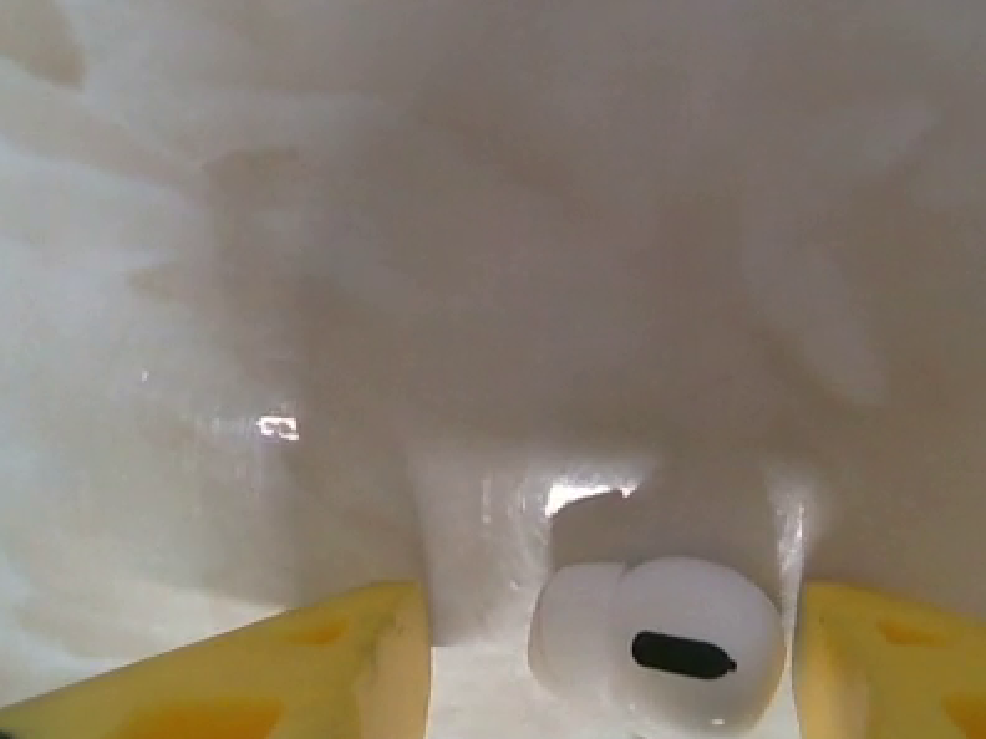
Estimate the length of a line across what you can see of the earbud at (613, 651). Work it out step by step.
Real size ≈ 2.1 cm
Endpoints: (538, 601), (741, 736)
Apparent size = √((741 − 538)² + (736 − 601)²) = 244 px
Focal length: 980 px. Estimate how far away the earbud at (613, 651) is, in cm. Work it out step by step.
Depth = focal length × real size ÷ apparent size = 980 × 2.1 ÷ 244 = 8.4 cm
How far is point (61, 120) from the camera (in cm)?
7.9
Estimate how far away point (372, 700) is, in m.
0.074
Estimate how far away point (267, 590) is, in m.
0.095
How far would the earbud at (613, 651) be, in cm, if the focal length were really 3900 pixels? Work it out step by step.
Depth = focal length × real size ÷ apparent size = 3900 × 2.1 ÷ 244 = 33.6 cm
